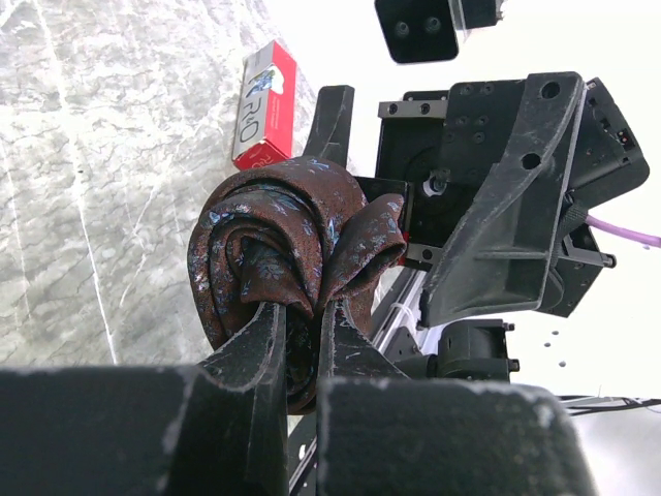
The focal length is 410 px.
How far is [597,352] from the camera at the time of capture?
368 mm

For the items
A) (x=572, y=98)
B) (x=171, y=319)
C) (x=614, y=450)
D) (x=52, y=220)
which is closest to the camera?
(x=572, y=98)

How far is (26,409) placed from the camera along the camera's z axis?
0.104 ft

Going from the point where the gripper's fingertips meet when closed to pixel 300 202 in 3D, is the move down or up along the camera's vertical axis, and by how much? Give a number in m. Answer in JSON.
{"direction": "up", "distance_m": 0.033}

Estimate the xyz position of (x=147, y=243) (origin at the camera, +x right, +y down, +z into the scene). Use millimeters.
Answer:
(-141, -6, 312)

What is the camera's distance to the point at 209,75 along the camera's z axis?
449 millimetres

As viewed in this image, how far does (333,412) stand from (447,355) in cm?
41.4

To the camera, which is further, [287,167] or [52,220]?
[52,220]

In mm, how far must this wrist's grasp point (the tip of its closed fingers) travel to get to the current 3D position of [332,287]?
28

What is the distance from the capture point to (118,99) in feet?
1.117

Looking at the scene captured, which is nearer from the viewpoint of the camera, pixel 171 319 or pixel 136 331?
pixel 136 331

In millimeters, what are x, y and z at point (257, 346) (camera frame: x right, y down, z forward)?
(-16, 22, 91)

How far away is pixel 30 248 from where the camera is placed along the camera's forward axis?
0.809 feet

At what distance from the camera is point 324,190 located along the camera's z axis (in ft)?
0.449

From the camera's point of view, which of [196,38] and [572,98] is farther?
[196,38]

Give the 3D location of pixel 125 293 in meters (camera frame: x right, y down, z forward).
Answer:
(-0.144, 0.031, 0.283)

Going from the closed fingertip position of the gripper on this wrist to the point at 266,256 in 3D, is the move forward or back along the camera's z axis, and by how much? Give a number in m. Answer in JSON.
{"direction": "back", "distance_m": 0.024}

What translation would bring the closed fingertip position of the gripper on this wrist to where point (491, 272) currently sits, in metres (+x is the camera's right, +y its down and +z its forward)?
(0.071, -0.009, 0.012)

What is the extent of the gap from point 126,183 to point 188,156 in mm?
77

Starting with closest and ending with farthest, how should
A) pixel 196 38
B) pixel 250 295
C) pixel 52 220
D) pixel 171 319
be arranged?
pixel 250 295 < pixel 52 220 < pixel 171 319 < pixel 196 38

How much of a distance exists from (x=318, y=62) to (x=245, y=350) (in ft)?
2.201

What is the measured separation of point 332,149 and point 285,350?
156 mm

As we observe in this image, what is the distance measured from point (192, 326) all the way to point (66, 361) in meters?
0.092

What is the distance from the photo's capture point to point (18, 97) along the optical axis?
0.275 metres

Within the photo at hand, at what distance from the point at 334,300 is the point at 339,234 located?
2.4 centimetres

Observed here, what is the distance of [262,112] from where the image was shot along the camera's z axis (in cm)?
42.4

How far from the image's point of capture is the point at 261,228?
4.82 inches
